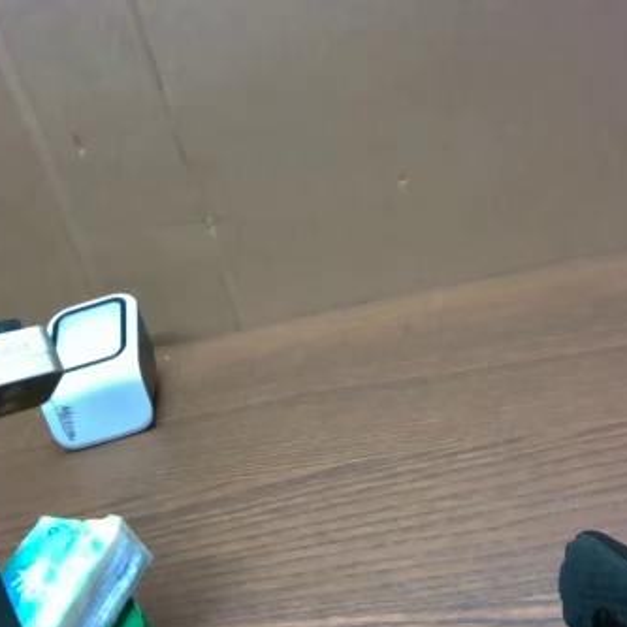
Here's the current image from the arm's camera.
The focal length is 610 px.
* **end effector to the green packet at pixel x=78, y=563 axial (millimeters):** 104
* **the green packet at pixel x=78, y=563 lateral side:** left
